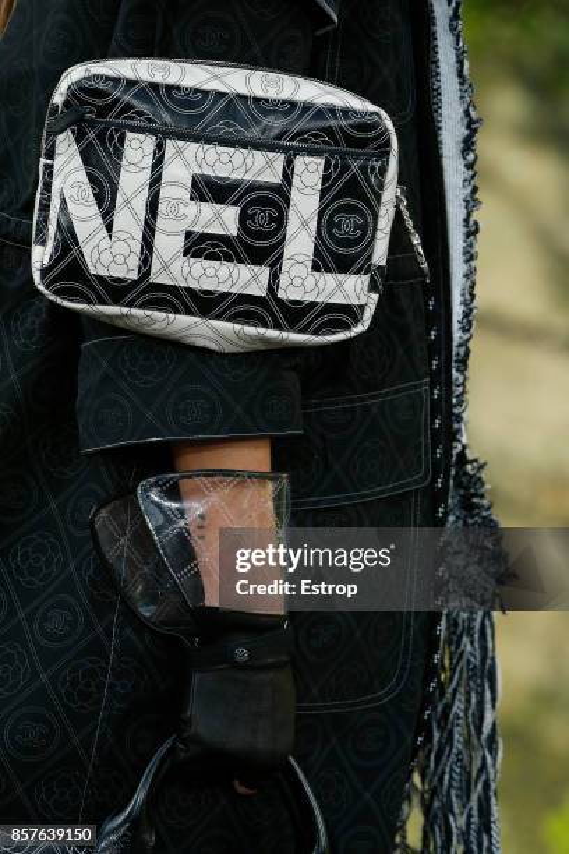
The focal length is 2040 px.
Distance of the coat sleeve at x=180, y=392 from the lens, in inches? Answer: Approx. 51.7 in.
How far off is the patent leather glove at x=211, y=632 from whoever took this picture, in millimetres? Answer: Approx. 1312 mm.
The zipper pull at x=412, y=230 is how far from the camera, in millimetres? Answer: Approx. 1452 mm.
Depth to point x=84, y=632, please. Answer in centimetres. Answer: Approx. 138.6 cm.
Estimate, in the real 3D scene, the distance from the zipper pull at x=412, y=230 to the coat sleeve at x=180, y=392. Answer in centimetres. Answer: Approx. 24.0 cm.
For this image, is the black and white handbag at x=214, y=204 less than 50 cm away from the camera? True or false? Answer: False.
